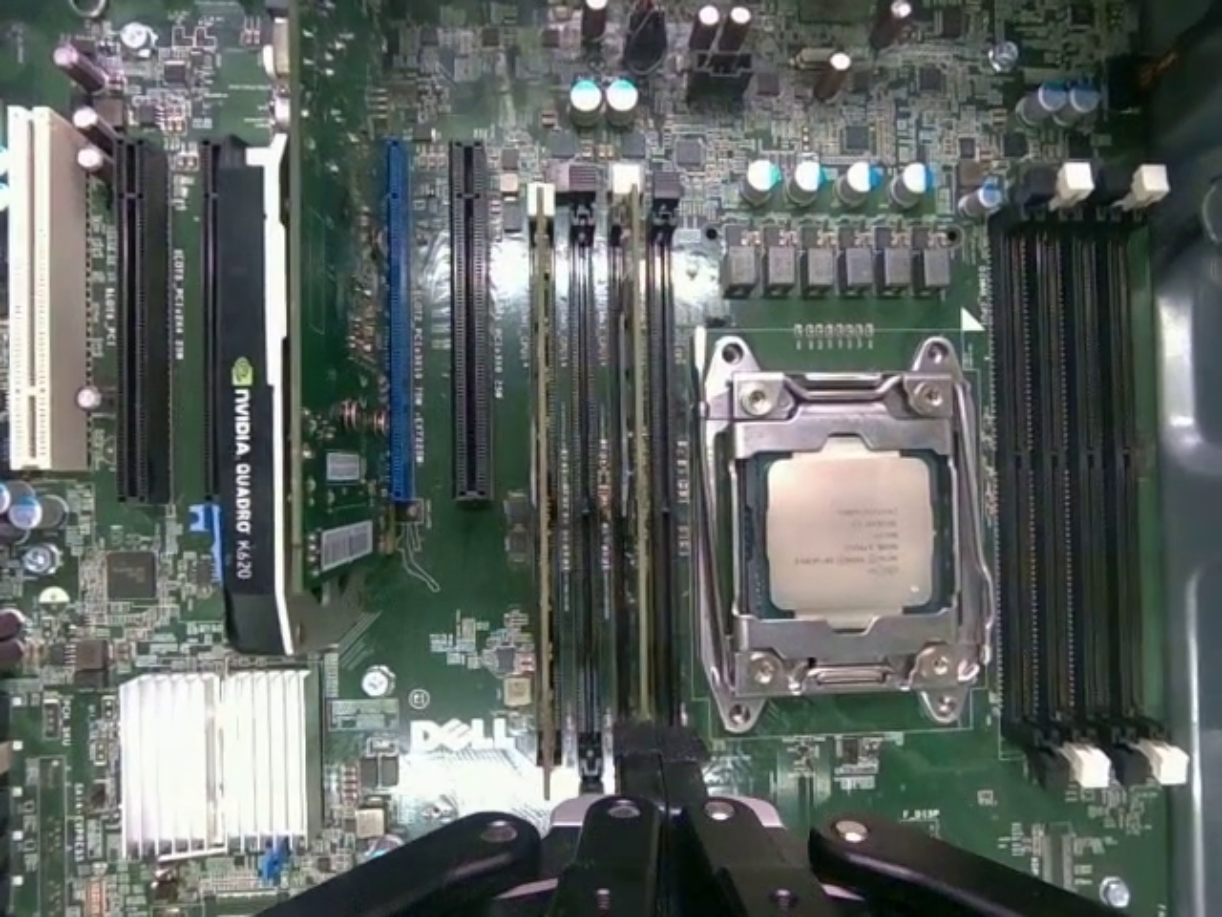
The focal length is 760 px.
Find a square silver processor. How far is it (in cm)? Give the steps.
Pixel: (842, 572)
Edge pixels: (696, 531), (982, 520)
Span in pixels = √((982 - 696)² + (531 - 520)²) = 286 px
Actual span ≈ 7.6 cm
Distance = focal length · actual span / span in pixels = 760 · 7.6 / 286 = 20.2 cm
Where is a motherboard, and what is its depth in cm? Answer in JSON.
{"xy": [510, 383], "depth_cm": 19.6}
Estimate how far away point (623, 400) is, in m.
0.20
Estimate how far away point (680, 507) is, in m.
0.20
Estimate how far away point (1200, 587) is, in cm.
19.7
